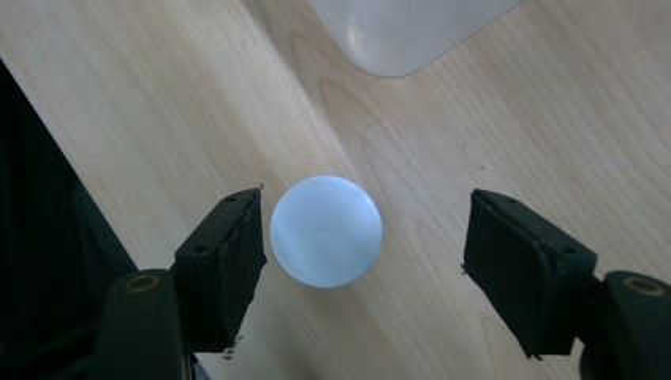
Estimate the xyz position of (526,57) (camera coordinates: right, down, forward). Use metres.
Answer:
(0.098, -0.068, 0.174)

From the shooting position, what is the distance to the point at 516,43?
0.174 m

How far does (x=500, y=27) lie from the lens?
0.174 metres

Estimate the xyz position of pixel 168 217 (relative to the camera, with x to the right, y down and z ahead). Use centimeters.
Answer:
(-8.4, 1.4, 17.4)

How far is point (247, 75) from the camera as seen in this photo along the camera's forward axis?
17.5 centimetres

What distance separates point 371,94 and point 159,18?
0.382 ft

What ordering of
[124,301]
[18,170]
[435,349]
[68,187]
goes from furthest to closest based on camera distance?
[68,187]
[18,170]
[435,349]
[124,301]

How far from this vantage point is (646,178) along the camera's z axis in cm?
17.2

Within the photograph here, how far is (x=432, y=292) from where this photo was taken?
172 mm

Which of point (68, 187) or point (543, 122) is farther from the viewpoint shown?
point (68, 187)

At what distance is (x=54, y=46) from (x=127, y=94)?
1.80 inches

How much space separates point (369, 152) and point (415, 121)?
0.093ft

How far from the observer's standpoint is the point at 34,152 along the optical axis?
0.244 metres

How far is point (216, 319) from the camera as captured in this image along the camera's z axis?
71mm

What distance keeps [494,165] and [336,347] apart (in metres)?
0.121

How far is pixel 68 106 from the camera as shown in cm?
17.6

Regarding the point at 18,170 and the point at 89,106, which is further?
the point at 18,170
